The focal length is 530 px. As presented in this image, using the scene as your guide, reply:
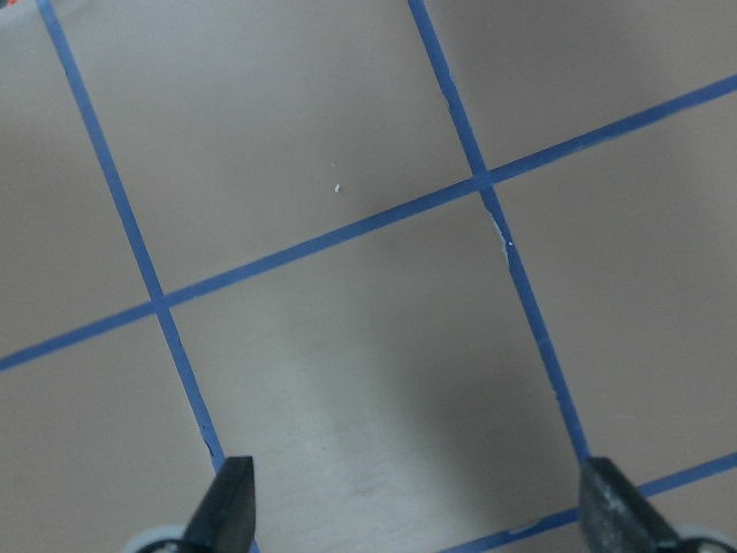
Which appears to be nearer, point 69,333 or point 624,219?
point 624,219

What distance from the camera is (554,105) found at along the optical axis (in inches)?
14.11

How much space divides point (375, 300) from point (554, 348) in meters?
0.126

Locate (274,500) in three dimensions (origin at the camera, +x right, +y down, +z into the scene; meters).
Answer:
(-0.069, 0.158, 0.380)

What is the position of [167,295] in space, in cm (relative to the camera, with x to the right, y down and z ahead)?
(-14.4, 1.2, 37.8)

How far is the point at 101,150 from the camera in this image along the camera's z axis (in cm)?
37.7

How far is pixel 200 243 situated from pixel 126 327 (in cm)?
8.1

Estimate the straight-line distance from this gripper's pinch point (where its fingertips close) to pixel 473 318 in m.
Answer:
0.217

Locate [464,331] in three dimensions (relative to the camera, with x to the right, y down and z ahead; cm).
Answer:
(6.4, 3.6, 36.8)

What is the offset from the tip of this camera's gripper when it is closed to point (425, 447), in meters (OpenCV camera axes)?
(0.025, 0.061, 0.213)

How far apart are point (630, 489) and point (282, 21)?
35.2cm

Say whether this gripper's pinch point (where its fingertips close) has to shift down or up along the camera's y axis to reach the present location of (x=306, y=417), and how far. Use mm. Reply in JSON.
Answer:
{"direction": "down", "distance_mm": 41}

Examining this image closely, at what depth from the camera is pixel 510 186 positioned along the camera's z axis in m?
0.362

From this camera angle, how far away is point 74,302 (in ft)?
1.255

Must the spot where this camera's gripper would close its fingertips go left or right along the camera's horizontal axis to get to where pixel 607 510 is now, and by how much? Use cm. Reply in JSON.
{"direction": "right", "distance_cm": 4.4}

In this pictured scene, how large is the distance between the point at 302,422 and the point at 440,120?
0.230 m

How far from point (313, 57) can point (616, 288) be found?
260mm

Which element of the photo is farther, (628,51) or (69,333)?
(69,333)

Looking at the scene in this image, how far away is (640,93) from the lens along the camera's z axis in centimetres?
35.5

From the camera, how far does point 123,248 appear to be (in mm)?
379

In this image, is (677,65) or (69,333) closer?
(677,65)

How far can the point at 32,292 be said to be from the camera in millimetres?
384

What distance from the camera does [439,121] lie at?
1.190 feet

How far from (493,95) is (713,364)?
0.235m

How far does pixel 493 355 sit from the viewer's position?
1.207 feet
